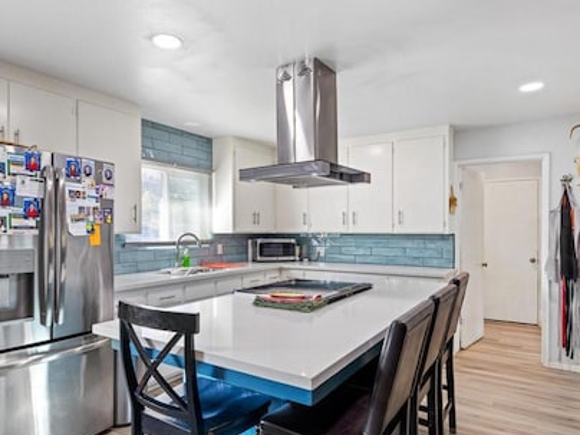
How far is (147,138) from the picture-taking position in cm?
399

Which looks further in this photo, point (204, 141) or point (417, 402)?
point (204, 141)

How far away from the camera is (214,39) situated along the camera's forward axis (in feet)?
7.64

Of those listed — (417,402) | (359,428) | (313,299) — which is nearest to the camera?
(359,428)

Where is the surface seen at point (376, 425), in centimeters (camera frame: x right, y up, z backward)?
(27, -64, -124)

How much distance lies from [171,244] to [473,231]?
3378mm

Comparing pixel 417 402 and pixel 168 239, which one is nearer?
pixel 417 402

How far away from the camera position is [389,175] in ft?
14.7

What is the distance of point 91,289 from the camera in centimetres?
251

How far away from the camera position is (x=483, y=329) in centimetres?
502

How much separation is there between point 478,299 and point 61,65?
4.66m

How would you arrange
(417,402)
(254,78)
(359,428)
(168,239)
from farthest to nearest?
(168,239) > (254,78) > (417,402) > (359,428)

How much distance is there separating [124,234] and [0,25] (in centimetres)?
193

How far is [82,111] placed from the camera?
3057 mm

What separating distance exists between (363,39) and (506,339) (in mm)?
4169

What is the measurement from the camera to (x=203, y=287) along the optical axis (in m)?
3.67

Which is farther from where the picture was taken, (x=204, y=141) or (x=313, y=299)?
(x=204, y=141)

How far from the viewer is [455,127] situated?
429cm

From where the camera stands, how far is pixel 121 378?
2708 mm

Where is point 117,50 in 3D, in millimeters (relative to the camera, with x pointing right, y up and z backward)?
(-1026, 982, -2463)

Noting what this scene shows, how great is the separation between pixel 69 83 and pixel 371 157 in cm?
298

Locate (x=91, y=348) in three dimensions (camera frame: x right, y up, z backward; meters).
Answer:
(-1.23, -0.81, -2.50)

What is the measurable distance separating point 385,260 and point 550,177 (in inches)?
71.6
